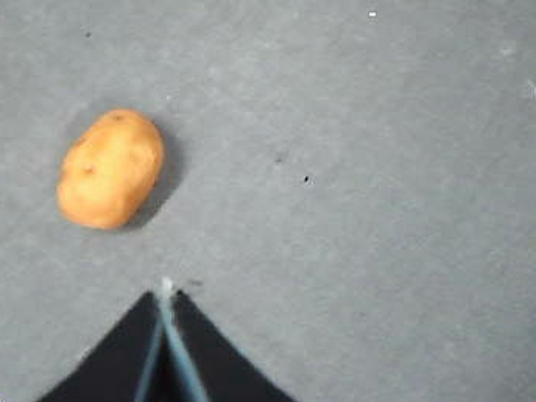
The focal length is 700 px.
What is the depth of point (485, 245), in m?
0.48
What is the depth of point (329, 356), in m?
0.46
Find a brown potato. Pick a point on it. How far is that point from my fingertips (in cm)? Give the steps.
Where the fingertips would meet: at (166, 308), depth ≈ 13.4 cm
Brown potato: at (111, 167), depth ≈ 46.4 cm
Forward = object depth - fingertip depth = 46.4 - 13.4 = 33.0 cm
Right of the fingertips ≈ -3.6 cm
Down from the fingertips ≈ -2.9 cm
Straight-line distance = √(forward² + right² + down²) = √(33.0² + (-3.6)² + (-2.9)²) = 33.3 cm
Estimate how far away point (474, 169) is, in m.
0.50
